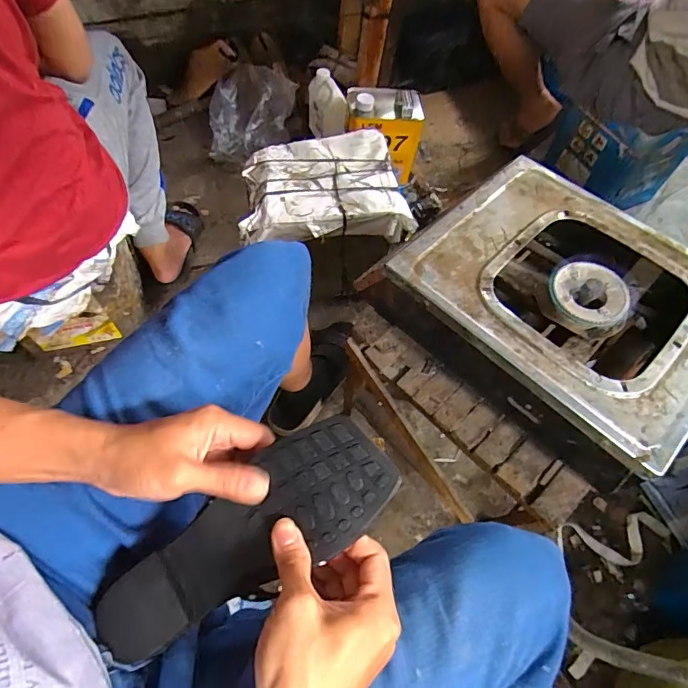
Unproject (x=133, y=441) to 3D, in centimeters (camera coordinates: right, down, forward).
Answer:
(-14.9, 6.9, 32.4)

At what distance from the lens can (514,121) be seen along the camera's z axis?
1.232 m

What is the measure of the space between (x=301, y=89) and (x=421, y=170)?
0.400 m

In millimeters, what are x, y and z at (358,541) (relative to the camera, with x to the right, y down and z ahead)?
(10, 139, 323)

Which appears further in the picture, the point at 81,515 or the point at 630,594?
the point at 630,594

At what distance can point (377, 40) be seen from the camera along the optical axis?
123.9 cm

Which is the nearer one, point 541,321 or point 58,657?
point 58,657

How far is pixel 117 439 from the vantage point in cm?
32.6

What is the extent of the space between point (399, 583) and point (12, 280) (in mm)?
618

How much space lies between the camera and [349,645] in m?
0.268

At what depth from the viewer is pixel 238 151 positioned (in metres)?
1.260

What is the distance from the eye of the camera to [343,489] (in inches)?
12.71

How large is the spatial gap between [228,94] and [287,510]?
1.227 metres

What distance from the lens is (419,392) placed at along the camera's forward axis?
575mm

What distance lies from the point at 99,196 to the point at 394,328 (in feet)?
1.454

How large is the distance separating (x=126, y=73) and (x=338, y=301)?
59.5cm

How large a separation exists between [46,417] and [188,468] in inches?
4.29

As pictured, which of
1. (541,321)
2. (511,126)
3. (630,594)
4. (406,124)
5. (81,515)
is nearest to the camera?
(81,515)

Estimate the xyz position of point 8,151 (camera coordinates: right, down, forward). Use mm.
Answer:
(-387, -222, 526)

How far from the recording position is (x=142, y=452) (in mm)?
322

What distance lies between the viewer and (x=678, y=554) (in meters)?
0.806

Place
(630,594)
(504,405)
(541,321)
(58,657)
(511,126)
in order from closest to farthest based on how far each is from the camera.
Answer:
(58,657) < (504,405) < (541,321) < (630,594) < (511,126)

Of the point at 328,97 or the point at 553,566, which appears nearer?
the point at 553,566
